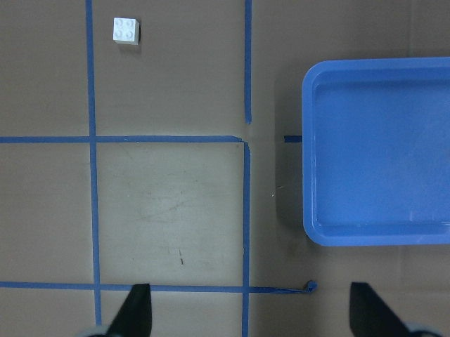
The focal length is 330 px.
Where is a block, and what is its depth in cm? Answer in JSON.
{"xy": [125, 31], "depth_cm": 47.3}
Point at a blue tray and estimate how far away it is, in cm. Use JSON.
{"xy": [377, 114], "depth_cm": 48.7}
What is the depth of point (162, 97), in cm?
50.0
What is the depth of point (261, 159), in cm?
50.1
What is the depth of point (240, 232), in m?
0.51
